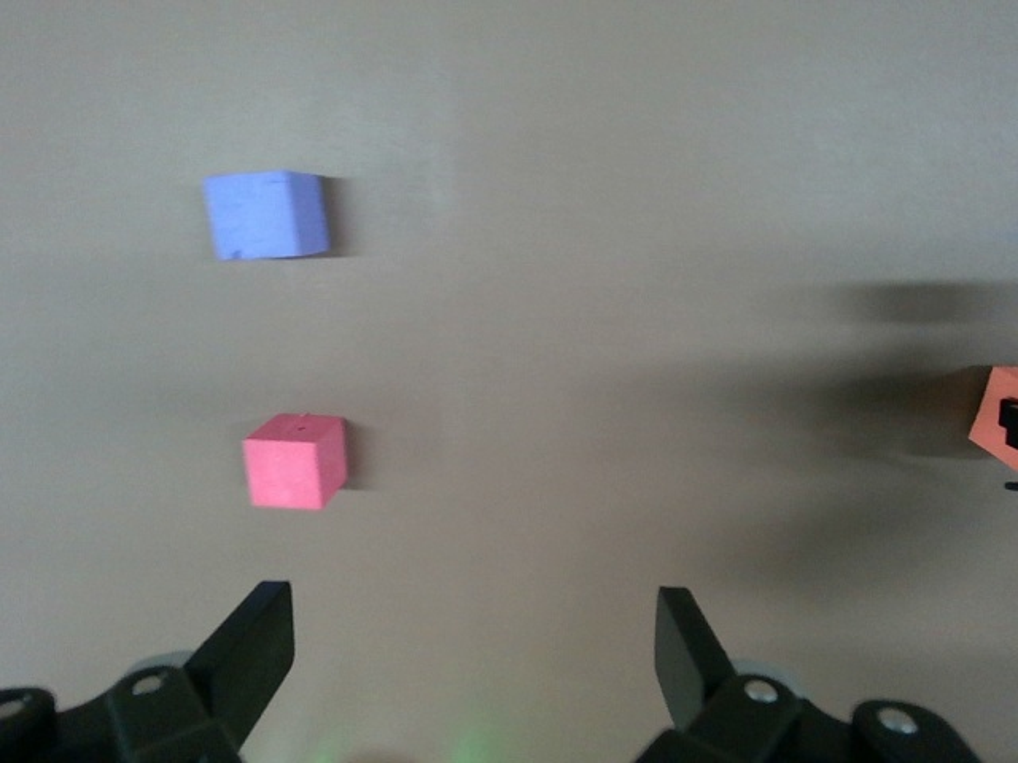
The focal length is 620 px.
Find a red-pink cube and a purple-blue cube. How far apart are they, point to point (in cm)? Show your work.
Red-pink cube: pixel (295, 453), depth ≈ 48.8 cm
Purple-blue cube: pixel (266, 215), depth ≈ 43.4 cm
Offset in the image plane ≈ 17.5 cm
Depth offset = 48.8 − 43.4 = 5.4 cm
Straight-line distance = √(offset in the image plane² + depth offset²) = √(17.5² + 5.4²) = 18.3 cm
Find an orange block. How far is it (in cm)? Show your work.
Location: (988, 433)
Opposite edges: (993, 367), (993, 455)
Apparent size = 455 − 367 = 88 px
True size ≈ 6.6 cm
Depth = focal length × true size / apparent size = 620 × 6.6 / 88 = 46.5 cm
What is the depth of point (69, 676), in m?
0.655
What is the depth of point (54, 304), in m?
0.532
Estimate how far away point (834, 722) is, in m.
0.105
